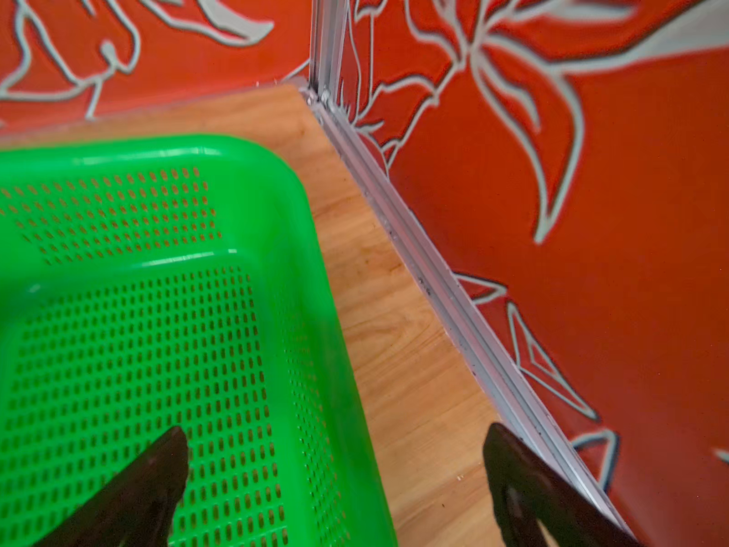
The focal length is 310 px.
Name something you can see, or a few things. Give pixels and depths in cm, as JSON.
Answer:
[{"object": "green tray", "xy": [121, 156], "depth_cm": 19.5}]

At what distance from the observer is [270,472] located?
0.206 metres

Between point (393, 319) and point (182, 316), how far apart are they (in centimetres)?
17.9

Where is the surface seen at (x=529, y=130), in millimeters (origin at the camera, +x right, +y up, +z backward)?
(121, 100, -238)

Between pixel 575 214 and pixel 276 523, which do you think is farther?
pixel 575 214

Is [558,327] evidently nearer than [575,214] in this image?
No

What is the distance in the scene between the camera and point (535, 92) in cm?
22.5

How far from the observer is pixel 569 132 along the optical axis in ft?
0.707

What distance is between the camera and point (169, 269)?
251mm

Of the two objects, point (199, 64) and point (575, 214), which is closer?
point (575, 214)

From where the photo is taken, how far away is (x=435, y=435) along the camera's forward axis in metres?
0.246

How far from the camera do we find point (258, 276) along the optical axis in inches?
10.39

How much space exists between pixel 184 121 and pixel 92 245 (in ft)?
0.603

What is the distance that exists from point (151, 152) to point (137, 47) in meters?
0.223

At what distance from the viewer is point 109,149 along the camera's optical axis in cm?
19.4

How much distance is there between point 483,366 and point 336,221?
200 mm

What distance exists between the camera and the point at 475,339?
13.51 inches

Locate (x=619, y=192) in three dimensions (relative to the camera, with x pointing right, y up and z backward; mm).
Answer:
(157, 47, -204)
